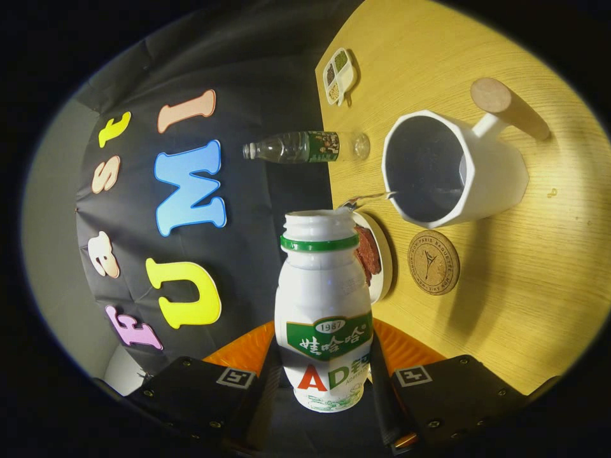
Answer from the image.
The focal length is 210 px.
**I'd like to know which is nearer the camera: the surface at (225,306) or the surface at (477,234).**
the surface at (477,234)

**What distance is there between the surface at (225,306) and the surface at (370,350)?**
0.687 meters

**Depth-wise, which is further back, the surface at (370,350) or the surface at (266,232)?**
the surface at (266,232)

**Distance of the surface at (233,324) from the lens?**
0.662 meters

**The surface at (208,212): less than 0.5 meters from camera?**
no

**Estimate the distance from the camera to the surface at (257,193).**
0.661 meters

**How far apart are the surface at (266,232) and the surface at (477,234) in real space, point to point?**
0.590 meters

